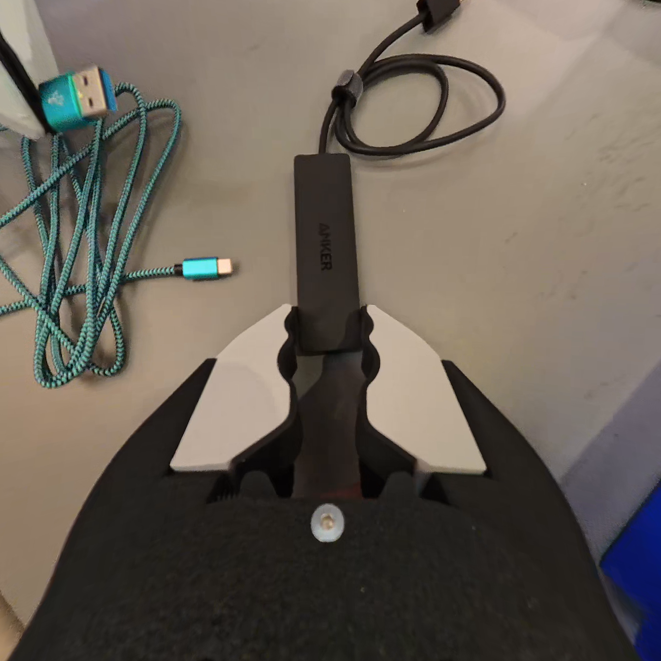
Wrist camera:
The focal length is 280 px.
distance camera the strap located at (346, 83)
Measure in inches. -> 6.1
Which has the larger depth value, the spot at pixel (87, 26) or the spot at pixel (78, 298)? -> spot at pixel (87, 26)
distance from camera to the flat black USB hub located at (325, 232)? Measure in inches. -> 5.7
How distant is the spot at pixel (82, 391) from the strap located at (346, 83)? Measure in inches. -> 8.5
Of the spot at pixel (82, 391) and the spot at pixel (394, 428), is the latter farther from the camera? -> No
how much deeper in the frame is the spot at pixel (283, 233) than the spot at pixel (492, 437)
Measure in inches. -> 3.4
Does the spot at pixel (643, 442) sit beyond the 2.5 inches mark from the camera? -> Yes
